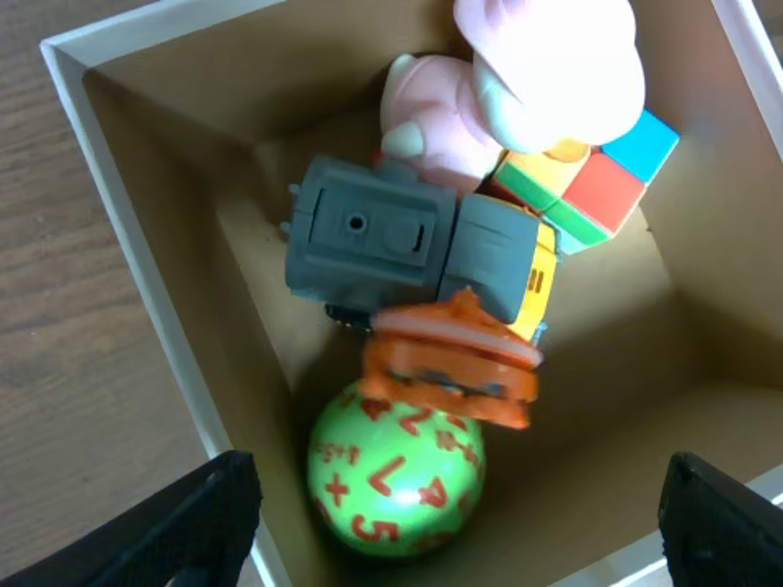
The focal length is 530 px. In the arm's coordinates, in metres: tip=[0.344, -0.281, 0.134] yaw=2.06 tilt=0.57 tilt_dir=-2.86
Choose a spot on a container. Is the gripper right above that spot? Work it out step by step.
Container: at (725, 344)
Going straight down, the gripper lands at: (416, 420)
Error right in the image ≈ 0.136 m
Error up in the image ≈ 0.026 m
Image right, in the arm's axes = (cos(yaw), sin(yaw)) = (cos(2.06), sin(2.06)) = (-0.470, 0.883)
Image up, in the arm's axes = (-sin(yaw), cos(yaw)) = (-0.883, -0.470)
Move = error right × image right + error up × image up = 0.136 × (-0.470, 0.883) + 0.026 × (-0.883, -0.470) = (-0.087, 0.108) m
New position = tip + move = (0.344, -0.281) + (-0.087, 0.108) = (0.257, -0.173) m
Distance to move = √((-0.087)² + 0.108²) = 0.139 m
Lined up (within 0.02 m)? 0.139 ≥ 0.02, so no
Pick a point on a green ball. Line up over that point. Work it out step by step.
Green ball: at (398, 462)
Going straight down, the gripper lands at: (416, 420)
Error right in the image ≈ -0.006 m
Error up in the image ≈ -0.014 m
Image right, in the arm's axes = (cos(yaw), sin(yaw)) = (cos(2.06), sin(2.06)) = (-0.470, 0.883)
Image up, in the arm's axes = (-sin(yaw), cos(yaw)) = (-0.883, -0.470)
Move = error right × image right + error up × image up = -0.006 × (-0.470, 0.883) + (-0.014) × (-0.883, -0.470) = (0.015, 0.001) m
New position = tip + move = (0.344, -0.281) + (0.015, 0.001) = (0.359, -0.280) m
Distance to move = √(0.015² + 0.001²) = 0.015 m
Lined up before the move (within 0.02 m)? 0.015 < 0.02, so yes
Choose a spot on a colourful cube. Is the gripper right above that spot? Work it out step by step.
Colourful cube: at (640, 149)
Going straight down, the gripper lands at: (416, 420)
Error right in the image ≈ 0.081 m
Error up in the image ≈ 0.097 m
Image right, in the arm's axes = (cos(yaw), sin(yaw)) = (cos(2.06), sin(2.06)) = (-0.470, 0.883)
Image up, in the arm's axes = (-sin(yaw), cos(yaw)) = (-0.883, -0.470)
Move = error right × image right + error up × image up = 0.081 × (-0.470, 0.883) + 0.097 × (-0.883, -0.470) = (-0.124, 0.026) m
New position = tip + move = (0.344, -0.281) + (-0.124, 0.026) = (0.220, -0.255) m
Distance to move = √((-0.124)² + 0.026²) = 0.127 m
Lined up (within 0.02 m)? 0.127 ≥ 0.02, so no
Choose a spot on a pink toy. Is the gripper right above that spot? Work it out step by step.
Pink toy: at (547, 88)
Going straight down, the gripper lands at: (416, 420)
Error right in the image ≈ 0.033 m
Error up in the image ≈ 0.098 m
Image right, in the arm's axes = (cos(yaw), sin(yaw)) = (cos(2.06), sin(2.06)) = (-0.470, 0.883)
Image up, in the arm's axes = (-sin(yaw), cos(yaw)) = (-0.883, -0.470)
Move = error right × image right + error up × image up = 0.033 × (-0.470, 0.883) + 0.098 × (-0.883, -0.470) = (-0.102, -0.017) m
New position = tip + move = (0.344, -0.281) + (-0.102, -0.017) = (0.242, -0.298) m
Distance to move = √((-0.102)² + (-0.017)²) = 0.103 m
Lined up (within 0.02 m)? 0.103 ≥ 0.02, so no
